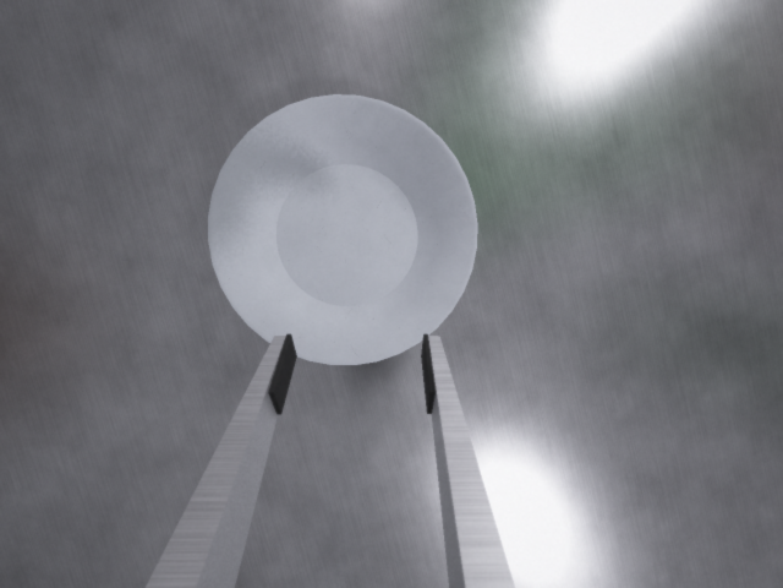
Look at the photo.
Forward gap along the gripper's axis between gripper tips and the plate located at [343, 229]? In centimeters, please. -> 13.1cm
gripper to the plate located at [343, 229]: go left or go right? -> left
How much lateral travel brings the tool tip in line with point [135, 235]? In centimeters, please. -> 18.7cm left
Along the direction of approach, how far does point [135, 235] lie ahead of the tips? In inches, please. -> 5.0in
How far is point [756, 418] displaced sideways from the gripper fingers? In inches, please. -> 13.3in right
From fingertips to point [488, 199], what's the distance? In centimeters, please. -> 18.2cm
